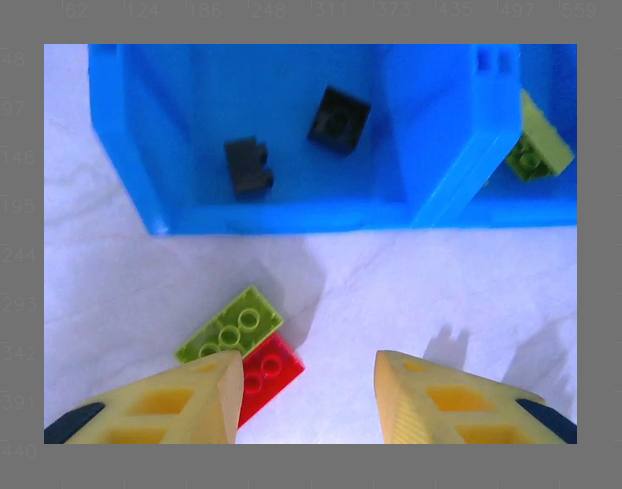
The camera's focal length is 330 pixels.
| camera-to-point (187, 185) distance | 20 cm |
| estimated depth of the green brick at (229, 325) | 21 cm |
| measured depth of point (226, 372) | 8 cm |
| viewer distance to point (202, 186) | 22 cm |
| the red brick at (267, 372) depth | 21 cm |
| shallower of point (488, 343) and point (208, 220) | point (208, 220) |
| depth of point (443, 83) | 15 cm |
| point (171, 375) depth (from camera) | 7 cm |
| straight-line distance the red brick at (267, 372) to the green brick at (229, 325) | 4 cm |
